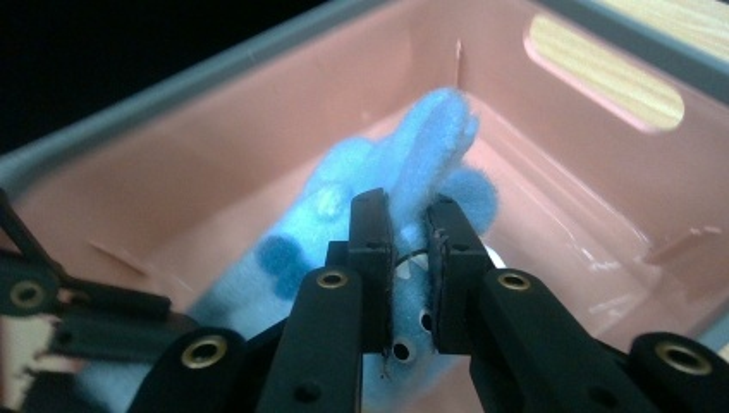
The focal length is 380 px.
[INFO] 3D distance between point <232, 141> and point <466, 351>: 6.6 in.
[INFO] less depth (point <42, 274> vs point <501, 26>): Point <42, 274>.
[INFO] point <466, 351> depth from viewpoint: 3.0 in.
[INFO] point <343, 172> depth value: 4.6 in.
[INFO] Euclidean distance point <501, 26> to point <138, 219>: 8.7 in.
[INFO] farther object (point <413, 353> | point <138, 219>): Point <138, 219>.
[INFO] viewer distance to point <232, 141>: 7.9 in.
